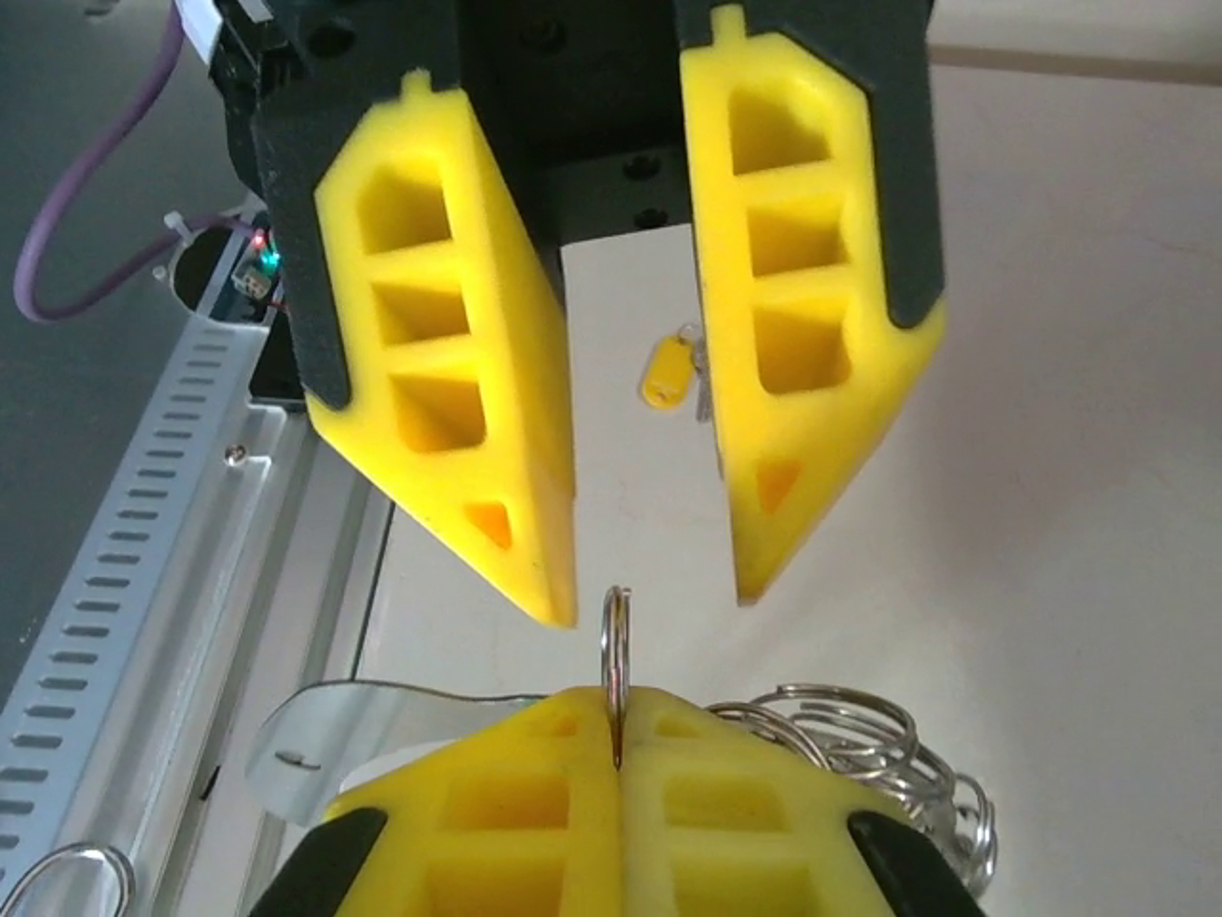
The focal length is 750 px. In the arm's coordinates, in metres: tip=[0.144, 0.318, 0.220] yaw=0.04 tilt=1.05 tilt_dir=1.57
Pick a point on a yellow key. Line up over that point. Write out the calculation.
Yellow key: pixel (669, 377)
Where the gripper would land: (574, 870)
Offset right in the picture ≈ 0.041 m
Offset up in the picture ≈ 0.223 m
Picture right, in the arm's axes = (cos(yaw), sin(yaw)) = (cos(0.04), sin(0.04)) = (0.999, 0.040)
Picture up, in the arm's axes = (-sin(yaw), cos(yaw)) = (-0.040, 0.999)
Move = offset right × picture right + offset up × picture up = 0.041 × (0.999, 0.040) + 0.223 × (-0.040, 0.999) = (0.032, 0.224) m
New position = tip + move = (0.144, 0.318) + (0.032, 0.224) = (0.176, 0.542) m
Length of the move = √(0.032² + 0.224²) = 0.226 m
Lined up before moving (within 0.02 m)? 0.226 ≥ 0.02, so no
